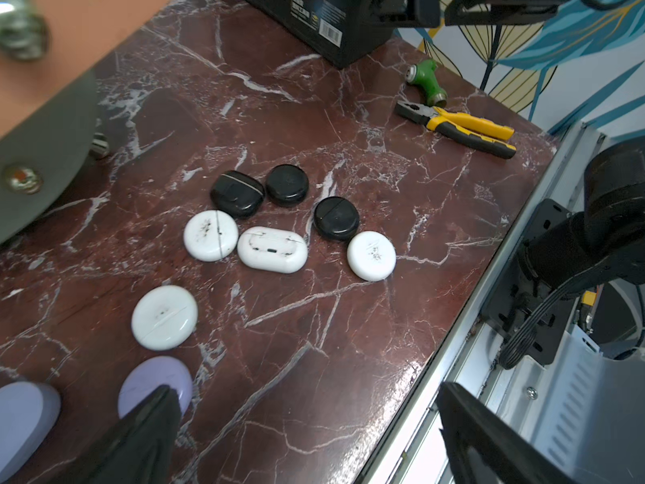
Tell me if the lilac case at (3, 432) is further right than the fingers. Yes or no?
=> no
Quick sanity check: is the white case at (271, 249) closer than 13 in to the end effector tips? Yes or no?
=> yes
Find the distance between the lilac case at (3, 432) and the camera.
=> 6.8 in
